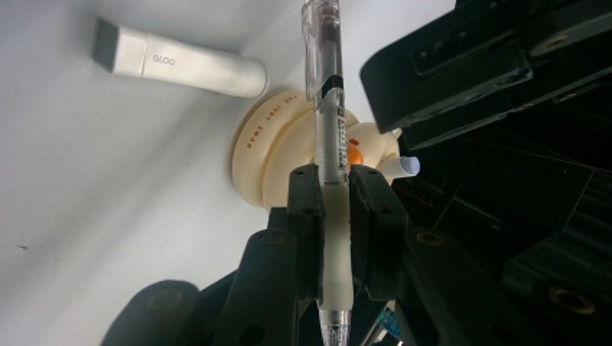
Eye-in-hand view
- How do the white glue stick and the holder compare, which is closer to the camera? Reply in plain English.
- Of the two, the white glue stick and the holder, the one nearest the camera is the white glue stick.
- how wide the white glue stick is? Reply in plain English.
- The real width of the white glue stick is roughly 19 millimetres.
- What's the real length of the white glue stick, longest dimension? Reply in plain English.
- The maximum extent of the white glue stick is roughly 89 millimetres.
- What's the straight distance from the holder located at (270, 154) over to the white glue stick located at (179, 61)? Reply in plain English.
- The actual distance between the holder and the white glue stick is close to 85 millimetres.
